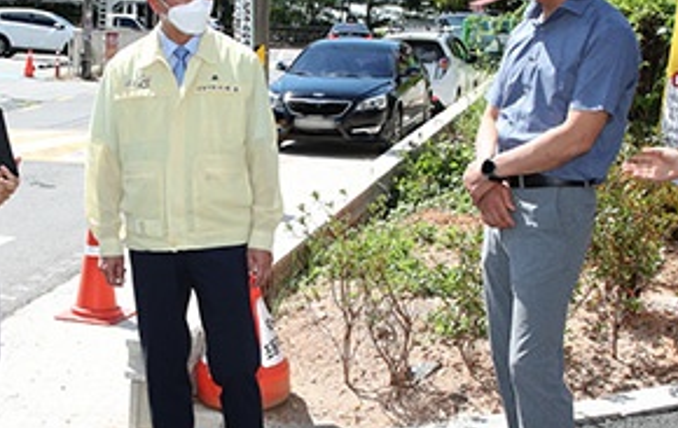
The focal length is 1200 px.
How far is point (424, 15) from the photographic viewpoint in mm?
61250

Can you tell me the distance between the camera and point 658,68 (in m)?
9.17

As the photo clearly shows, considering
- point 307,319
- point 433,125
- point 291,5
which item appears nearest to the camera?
point 307,319

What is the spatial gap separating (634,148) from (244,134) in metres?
4.33

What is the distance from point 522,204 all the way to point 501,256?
0.71 feet

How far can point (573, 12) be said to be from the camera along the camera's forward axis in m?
3.76

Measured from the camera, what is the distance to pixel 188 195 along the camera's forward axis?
414 cm

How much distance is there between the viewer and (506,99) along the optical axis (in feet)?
13.0

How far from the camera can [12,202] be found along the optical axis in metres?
11.8

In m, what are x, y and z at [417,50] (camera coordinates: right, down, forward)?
(1.41, -2.96, 21.95)

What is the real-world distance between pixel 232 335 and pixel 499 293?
97 centimetres

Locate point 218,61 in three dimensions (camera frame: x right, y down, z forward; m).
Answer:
(-0.42, -0.53, 4.21)

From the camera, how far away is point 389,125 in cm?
1617

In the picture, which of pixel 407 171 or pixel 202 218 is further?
pixel 407 171

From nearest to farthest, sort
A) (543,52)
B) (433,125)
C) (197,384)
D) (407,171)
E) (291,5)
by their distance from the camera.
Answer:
(543,52)
(197,384)
(407,171)
(433,125)
(291,5)

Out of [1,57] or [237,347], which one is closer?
[237,347]

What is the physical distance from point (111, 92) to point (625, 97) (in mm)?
1745

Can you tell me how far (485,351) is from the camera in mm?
5882

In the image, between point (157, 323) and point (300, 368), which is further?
point (300, 368)

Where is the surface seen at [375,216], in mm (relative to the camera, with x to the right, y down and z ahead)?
(251, 17, 8426)

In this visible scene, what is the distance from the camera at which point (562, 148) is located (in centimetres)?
365

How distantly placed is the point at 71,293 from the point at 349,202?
204 centimetres

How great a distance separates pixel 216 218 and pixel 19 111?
1880 centimetres
